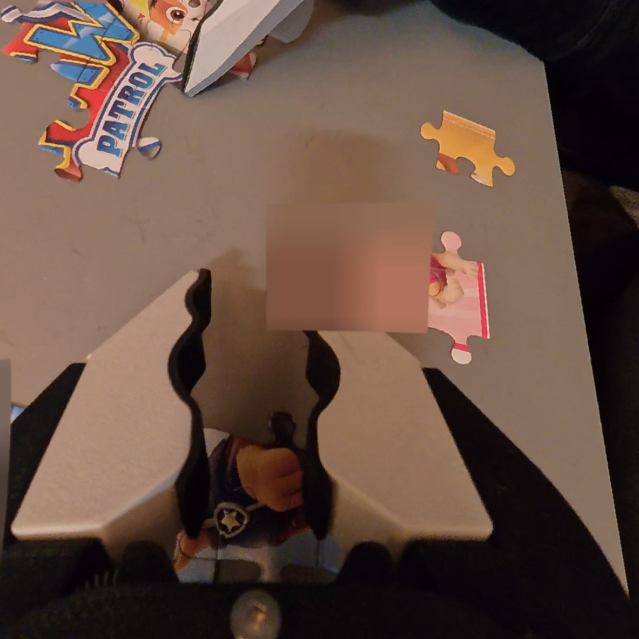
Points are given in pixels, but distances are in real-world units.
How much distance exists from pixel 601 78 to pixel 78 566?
1.221ft

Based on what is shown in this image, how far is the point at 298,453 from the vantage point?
6.12 inches

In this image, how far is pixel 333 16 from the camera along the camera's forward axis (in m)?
0.243

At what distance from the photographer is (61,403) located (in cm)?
7.8

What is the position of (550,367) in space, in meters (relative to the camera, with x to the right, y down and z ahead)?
(0.099, 0.022, 0.209)

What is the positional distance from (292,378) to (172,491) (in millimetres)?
100

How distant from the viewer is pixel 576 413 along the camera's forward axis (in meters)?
0.204

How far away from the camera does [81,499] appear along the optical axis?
0.204 feet

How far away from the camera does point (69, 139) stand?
165 millimetres

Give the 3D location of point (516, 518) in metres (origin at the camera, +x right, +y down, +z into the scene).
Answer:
(0.028, 0.030, 0.069)

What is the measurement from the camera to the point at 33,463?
6.6 centimetres

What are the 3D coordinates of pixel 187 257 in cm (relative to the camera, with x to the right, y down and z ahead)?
(-5.3, -2.4, 16.6)

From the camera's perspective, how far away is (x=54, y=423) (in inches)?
2.91

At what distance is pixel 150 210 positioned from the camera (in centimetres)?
16.7

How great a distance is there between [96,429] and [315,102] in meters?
0.195

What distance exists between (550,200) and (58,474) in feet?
0.848
